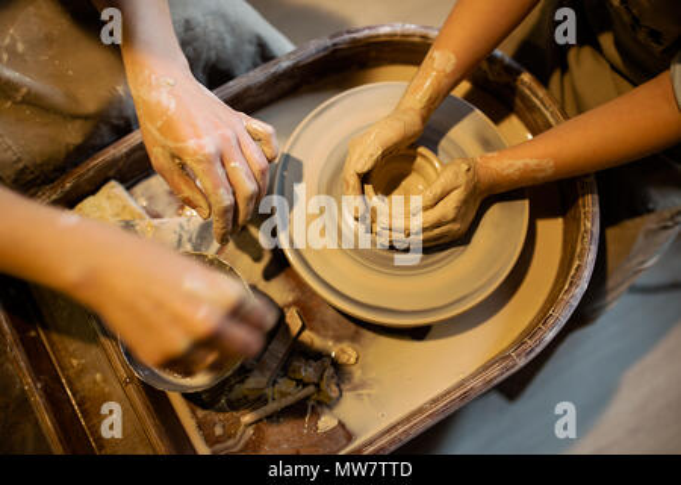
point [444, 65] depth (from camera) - 0.597m
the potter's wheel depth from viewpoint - 0.596m
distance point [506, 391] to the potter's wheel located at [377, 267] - 0.425m
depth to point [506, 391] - 0.873m
